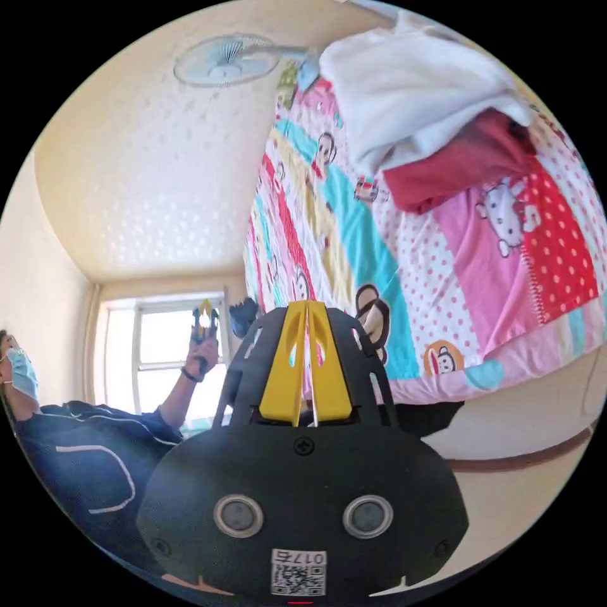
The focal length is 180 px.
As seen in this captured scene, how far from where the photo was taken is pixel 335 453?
0.139ft
